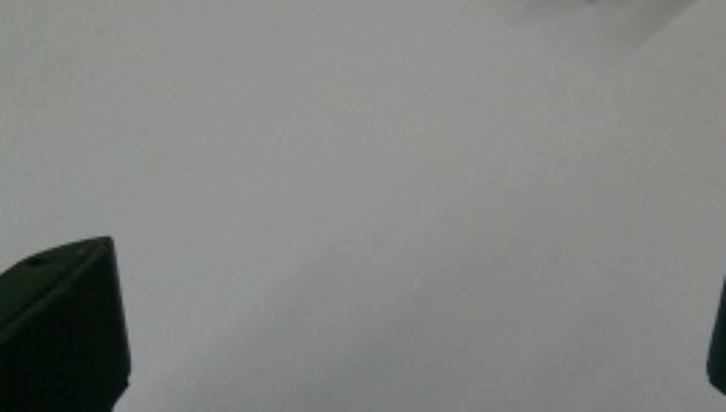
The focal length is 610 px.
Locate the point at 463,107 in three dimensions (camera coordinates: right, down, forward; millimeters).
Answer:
(37, -36, 225)

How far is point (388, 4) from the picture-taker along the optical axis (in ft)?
0.886

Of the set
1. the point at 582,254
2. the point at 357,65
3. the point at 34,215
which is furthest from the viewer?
the point at 357,65

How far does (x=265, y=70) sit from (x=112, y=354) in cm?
18.4

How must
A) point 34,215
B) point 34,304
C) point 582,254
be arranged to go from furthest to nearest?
1. point 34,215
2. point 582,254
3. point 34,304

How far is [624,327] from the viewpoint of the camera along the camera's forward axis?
0.163 meters

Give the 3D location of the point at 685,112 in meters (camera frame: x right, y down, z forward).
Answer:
(0.111, -0.032, 0.209)

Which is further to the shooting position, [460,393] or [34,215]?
[34,215]

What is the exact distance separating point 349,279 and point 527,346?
56mm

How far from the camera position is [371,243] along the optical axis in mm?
193

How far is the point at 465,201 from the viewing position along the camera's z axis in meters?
0.198

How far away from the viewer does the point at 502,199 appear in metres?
0.196

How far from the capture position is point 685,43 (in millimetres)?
230

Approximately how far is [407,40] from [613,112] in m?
0.087

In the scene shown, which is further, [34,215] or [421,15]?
[421,15]

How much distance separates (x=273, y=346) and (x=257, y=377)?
1.0cm

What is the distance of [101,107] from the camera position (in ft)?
0.835

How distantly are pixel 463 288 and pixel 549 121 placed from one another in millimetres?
74

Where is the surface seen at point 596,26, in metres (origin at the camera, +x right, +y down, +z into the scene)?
(0.092, -0.070, 0.242)

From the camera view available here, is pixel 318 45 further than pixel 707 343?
Yes

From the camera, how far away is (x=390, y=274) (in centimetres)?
18.5

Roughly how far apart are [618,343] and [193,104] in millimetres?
180

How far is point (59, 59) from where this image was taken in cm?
28.0
